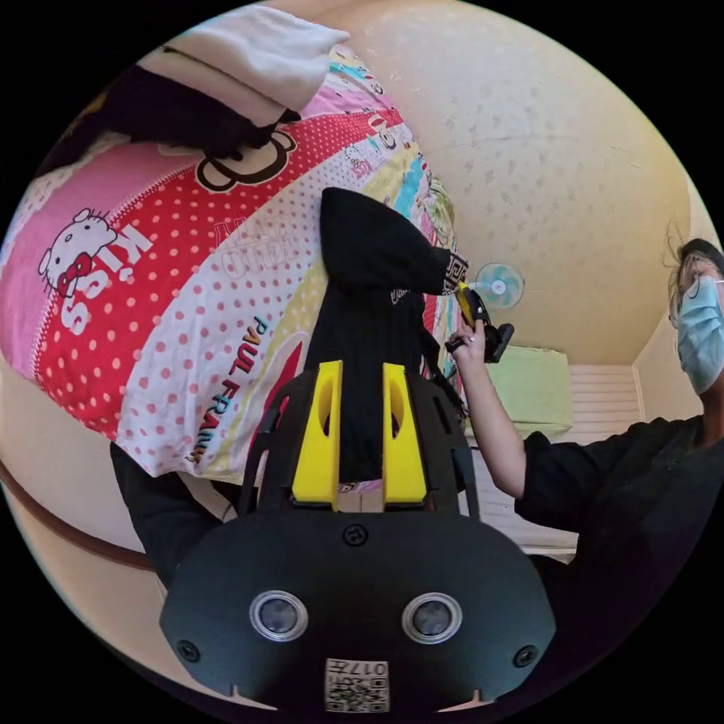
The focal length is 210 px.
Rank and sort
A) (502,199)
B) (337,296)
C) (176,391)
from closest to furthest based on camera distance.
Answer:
(176,391), (337,296), (502,199)

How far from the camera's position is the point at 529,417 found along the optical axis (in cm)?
200.8

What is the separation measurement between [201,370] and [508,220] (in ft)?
6.619

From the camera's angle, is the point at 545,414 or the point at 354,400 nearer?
the point at 354,400

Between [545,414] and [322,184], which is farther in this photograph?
[545,414]

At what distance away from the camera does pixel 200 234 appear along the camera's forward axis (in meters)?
0.180

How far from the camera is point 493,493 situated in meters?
2.162

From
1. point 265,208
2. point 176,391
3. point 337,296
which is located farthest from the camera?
point 337,296

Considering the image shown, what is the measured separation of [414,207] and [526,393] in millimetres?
2351

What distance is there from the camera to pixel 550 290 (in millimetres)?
1556

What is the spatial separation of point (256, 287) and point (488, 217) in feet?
6.042

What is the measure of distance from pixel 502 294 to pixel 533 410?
147.7 centimetres

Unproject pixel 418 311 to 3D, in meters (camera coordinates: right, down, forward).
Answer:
(0.174, -0.200, 0.697)

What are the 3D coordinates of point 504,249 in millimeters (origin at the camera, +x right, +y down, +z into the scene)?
(1181, -1040, 1439)

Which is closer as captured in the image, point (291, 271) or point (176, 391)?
point (176, 391)

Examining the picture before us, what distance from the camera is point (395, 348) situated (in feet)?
1.889

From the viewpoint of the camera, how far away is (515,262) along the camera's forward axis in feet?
4.887

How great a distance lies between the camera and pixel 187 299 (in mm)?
179

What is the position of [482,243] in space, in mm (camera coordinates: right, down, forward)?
(987, -1080, 1484)

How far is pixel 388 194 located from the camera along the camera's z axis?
0.584 metres

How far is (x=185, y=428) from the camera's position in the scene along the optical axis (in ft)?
0.592

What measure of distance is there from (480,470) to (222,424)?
2.921 metres

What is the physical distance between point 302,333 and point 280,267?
0.111 metres
